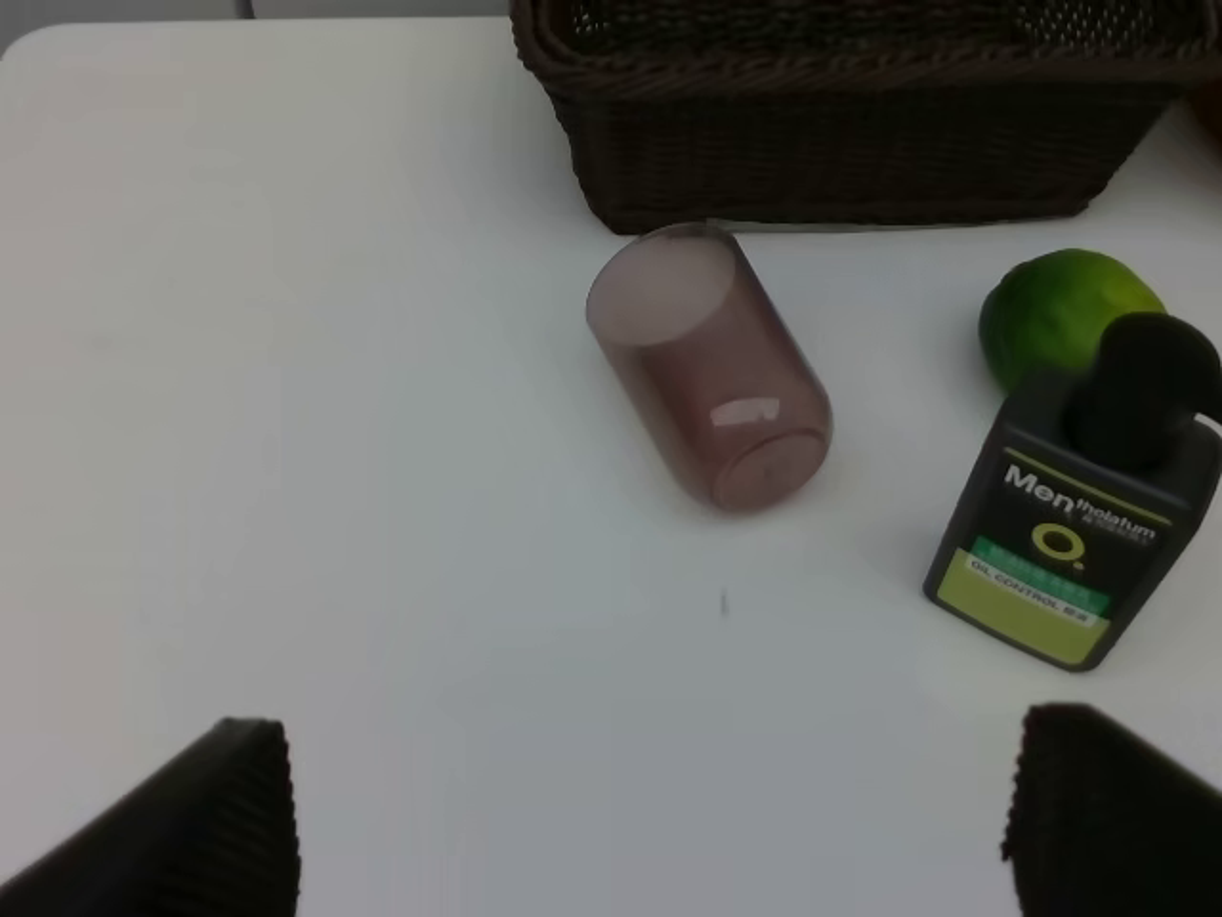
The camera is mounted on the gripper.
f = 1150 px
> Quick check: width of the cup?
5.5 cm.
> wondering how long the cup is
11.3 cm.
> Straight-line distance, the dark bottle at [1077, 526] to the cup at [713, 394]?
12.6 cm.
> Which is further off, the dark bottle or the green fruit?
The green fruit.
